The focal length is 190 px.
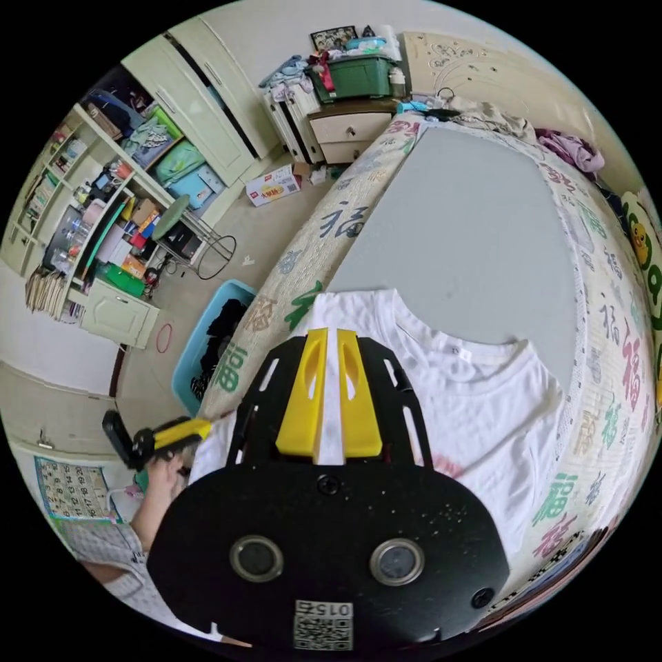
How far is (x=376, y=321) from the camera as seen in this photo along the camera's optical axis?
1.089 ft

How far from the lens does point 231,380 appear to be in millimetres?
412

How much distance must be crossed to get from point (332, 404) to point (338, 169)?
1786mm

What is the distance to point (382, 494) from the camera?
0.042m

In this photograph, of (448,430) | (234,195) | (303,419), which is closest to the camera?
(303,419)

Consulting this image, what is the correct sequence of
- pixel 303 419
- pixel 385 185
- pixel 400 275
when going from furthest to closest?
pixel 385 185 → pixel 400 275 → pixel 303 419

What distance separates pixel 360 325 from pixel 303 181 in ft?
5.825

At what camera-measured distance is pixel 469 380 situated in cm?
26.3

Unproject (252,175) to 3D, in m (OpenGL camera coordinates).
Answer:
(-0.923, 1.848, -1.642)

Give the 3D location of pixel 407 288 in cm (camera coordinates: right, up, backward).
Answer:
(13.5, 9.2, -33.8)

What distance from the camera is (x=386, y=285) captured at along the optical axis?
1.151ft

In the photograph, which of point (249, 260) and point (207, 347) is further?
point (249, 260)

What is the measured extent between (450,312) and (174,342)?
6.219 ft

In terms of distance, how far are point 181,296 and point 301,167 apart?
1591 millimetres

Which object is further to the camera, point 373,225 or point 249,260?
point 249,260

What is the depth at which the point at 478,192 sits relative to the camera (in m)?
0.357

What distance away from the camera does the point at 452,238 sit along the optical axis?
13.38 inches

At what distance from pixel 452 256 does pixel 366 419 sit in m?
0.397

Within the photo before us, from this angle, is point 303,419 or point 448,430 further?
point 448,430

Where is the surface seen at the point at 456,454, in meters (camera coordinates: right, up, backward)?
(0.193, -0.183, -0.236)

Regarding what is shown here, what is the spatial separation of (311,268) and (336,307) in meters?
0.144

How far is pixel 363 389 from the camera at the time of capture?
0.080 metres

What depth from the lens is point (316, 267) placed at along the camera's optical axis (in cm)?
43.5
